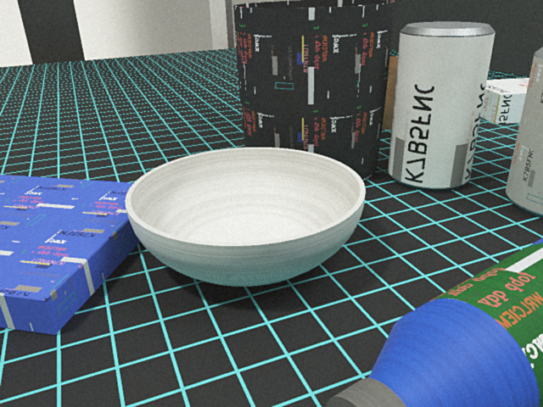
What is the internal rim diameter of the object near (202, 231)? Approximately 0.135 m.
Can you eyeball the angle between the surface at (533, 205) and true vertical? Approximately 0°.
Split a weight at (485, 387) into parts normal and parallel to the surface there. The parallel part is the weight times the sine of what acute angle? Approximately 50°.
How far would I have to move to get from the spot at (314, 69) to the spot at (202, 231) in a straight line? Approximately 0.140 m.
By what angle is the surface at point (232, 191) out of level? Approximately 49°.
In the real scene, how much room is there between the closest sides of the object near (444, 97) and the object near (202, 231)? Approximately 0.081 m.
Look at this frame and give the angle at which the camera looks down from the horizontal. Approximately 26°.
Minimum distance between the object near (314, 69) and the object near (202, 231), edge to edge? Approximately 0.026 m.
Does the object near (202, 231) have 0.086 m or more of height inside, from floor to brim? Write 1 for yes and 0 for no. 0
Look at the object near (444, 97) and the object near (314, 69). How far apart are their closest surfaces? Approximately 0.007 m.
